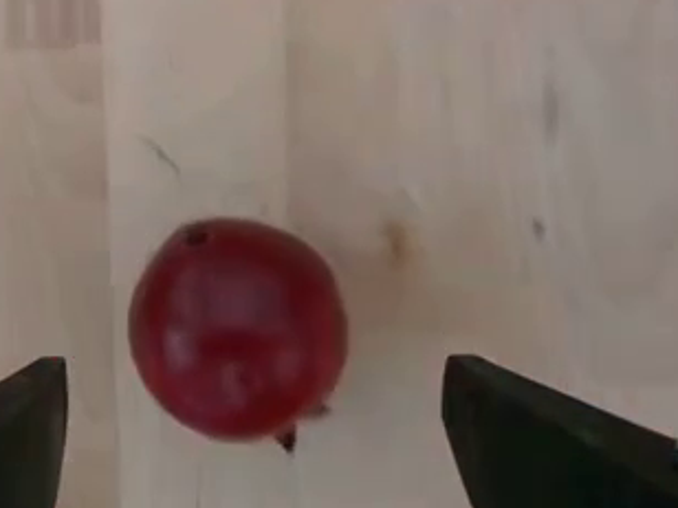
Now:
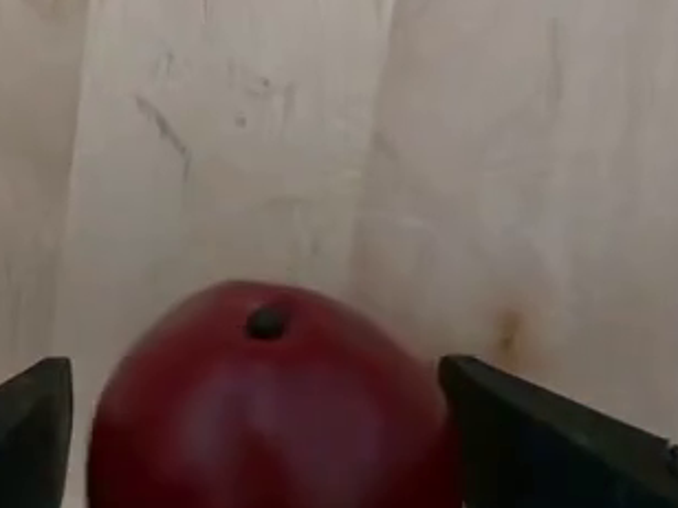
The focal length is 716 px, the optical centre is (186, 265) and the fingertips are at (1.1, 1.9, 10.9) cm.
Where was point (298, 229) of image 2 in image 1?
[253, 201]
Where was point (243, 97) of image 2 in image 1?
[206, 126]
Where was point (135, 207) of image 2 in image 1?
[150, 207]
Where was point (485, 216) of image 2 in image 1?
[364, 170]
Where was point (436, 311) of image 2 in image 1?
[347, 236]
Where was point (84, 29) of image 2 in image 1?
[103, 103]
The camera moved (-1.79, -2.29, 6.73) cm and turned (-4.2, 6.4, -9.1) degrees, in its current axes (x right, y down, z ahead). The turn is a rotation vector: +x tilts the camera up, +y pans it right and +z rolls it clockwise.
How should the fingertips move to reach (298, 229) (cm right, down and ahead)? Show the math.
In image 1: (253, 201)
Lens distortion: small
Corrected for the turn = (253, 201) rotated by (4.2, -6.4, 9.1) degrees = (187, 153)
Shift in x = 187 - 298 = -111 px
Pixels from centre = 187 - 186 = 1 px
Depth = (focal length * move right - pixels from centre * move ahead) / shift = (716 * (-1.79) - 1 * 6.73) / (-111) = (-1281.64 - 6.73) / (-111) = -1288.37 / (-111) = 11.6 cm
Right of the camera = (x - centre x) * depth / focal length = (298 - 186) * 11.6 / 716 = 1.8 cm
Down from the camera = (y - centre y) * depth / focal length = (229 - 265) * 11.6 / 716 = -0.6 cm
Offset = (right, down, depth) - fingertips = (1.8, -0.6, 11.6) - (1.1, 1.9, 10.9) = (0.7, -2.5, 0.7) cm
Between the fingers? no
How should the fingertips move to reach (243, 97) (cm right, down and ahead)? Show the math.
In image 1: (206, 126)
Lens distortion: small
Corrected for the turn = (206, 126) rotated by (4.2, -6.4, 9.1) degrees = (152, 69)
Shift in x = 152 - 243 = -91 px
Pixels from centre = 152 - 186 = -34 px
Depth = (focal length * move right - pixels from centre * move ahead) / shift = (716 * (-1.79) - (-34) * 6.73) / (-91) = (-1281.64 - (-228.82)) / (-91) = -1052.82 / (-91) = 11.6 cm
Right of the camera = (x - centre x) * depth / focal length = (243 - 186) * 11.6 / 716 = 0.9 cm
Down from the camera = (y - centre y) * depth / focal length = (97 - 265) * 11.6 / 716 = -2.7 cm
Offset = (right, down, depth) - fingertips = (0.9, -2.7, 11.6) - (1.1, 1.9, 10.9) = (-0.2, -4.6, 0.7) cm
Between the fingers? no
